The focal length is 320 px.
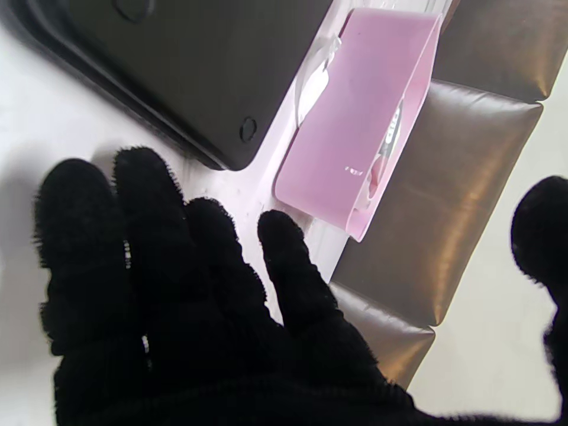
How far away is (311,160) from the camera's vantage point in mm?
228

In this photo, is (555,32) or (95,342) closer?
(95,342)

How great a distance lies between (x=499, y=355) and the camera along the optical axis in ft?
1.493

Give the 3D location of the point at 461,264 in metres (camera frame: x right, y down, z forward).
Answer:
(0.267, 0.078, 0.496)

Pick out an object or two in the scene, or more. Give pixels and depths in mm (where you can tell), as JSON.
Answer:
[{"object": "pink box", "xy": [360, 126], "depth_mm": 218}, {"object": "black lid", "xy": [193, 64]}]

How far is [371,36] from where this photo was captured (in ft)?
0.746

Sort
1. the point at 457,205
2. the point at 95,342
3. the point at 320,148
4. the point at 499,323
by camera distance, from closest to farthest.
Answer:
the point at 95,342 < the point at 320,148 < the point at 499,323 < the point at 457,205

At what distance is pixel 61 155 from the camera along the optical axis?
102 millimetres

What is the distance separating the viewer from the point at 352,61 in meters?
0.230

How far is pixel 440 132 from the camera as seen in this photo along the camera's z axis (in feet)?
1.798

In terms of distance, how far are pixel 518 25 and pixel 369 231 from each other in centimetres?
41.6

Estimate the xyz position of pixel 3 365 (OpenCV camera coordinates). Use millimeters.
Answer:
(-102, 55, 112)

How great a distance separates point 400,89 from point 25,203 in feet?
0.686

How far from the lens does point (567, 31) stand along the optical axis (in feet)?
1.670

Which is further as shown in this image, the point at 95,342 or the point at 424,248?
the point at 424,248

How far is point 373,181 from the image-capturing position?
0.232 m

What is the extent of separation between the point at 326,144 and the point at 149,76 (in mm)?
145

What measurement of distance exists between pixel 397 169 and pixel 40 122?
1.777 ft
